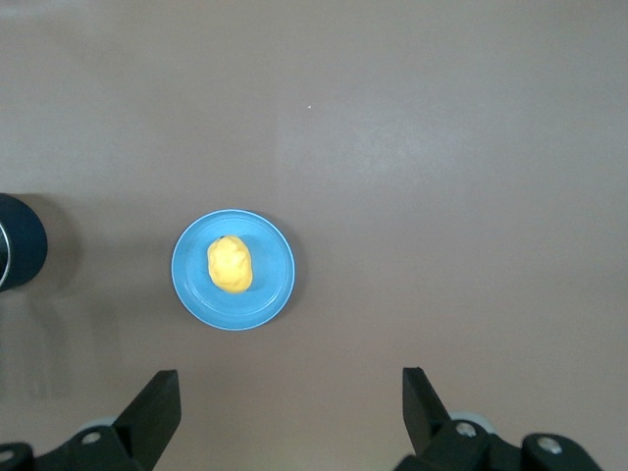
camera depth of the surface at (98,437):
4.1 in
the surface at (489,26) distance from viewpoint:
22.7 in
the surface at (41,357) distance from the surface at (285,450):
17.9 in
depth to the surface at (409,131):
23.5 in
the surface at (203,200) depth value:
24.1 in
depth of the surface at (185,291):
24.2 in
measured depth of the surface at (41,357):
25.6 in
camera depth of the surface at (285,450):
26.5 in
